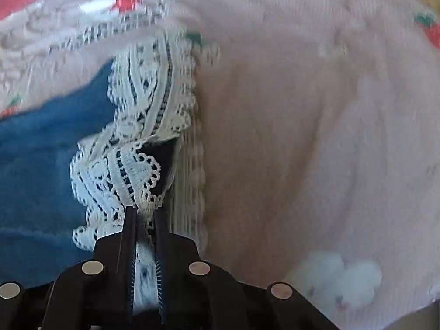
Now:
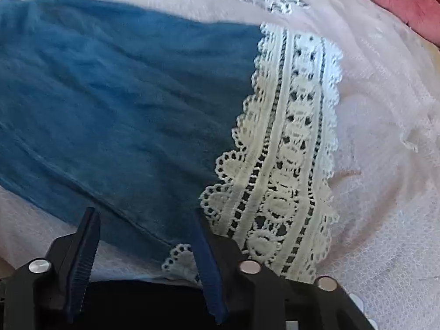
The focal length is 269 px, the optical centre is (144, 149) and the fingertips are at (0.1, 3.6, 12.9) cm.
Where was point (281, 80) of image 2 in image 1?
[138, 103]
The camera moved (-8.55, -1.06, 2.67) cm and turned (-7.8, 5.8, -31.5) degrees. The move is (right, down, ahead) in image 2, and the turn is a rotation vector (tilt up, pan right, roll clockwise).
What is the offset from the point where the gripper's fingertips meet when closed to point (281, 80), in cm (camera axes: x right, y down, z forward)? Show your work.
In image 1: (138, 103)
Lens distortion: too large to triangulate
Depth by eye ≈ 15.7 cm
Right of the camera ≈ 9.1 cm
Down from the camera ≈ -4.6 cm
Offset = (right, down, depth) - fingertips = (9.1, -4.6, 15.7) - (0.1, 3.6, 12.9) = (9.0, -8.2, 2.8) cm
Between the fingers? no
